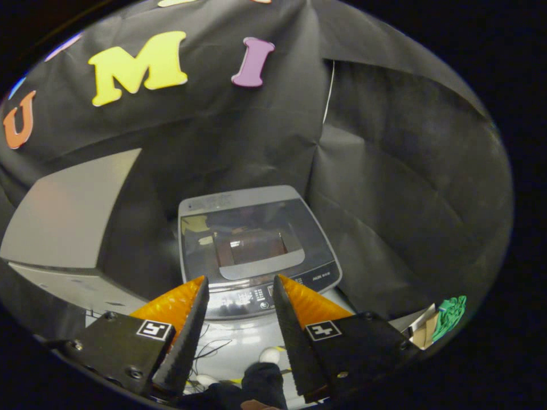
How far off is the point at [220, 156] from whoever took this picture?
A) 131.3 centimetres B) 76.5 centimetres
B
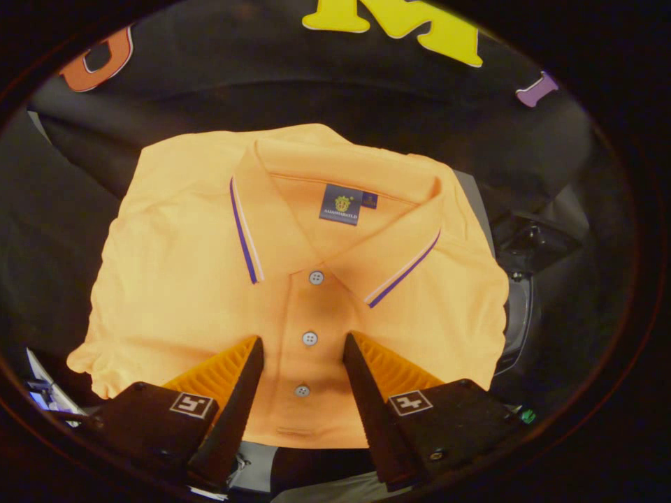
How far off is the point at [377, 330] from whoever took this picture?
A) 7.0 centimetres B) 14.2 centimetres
B
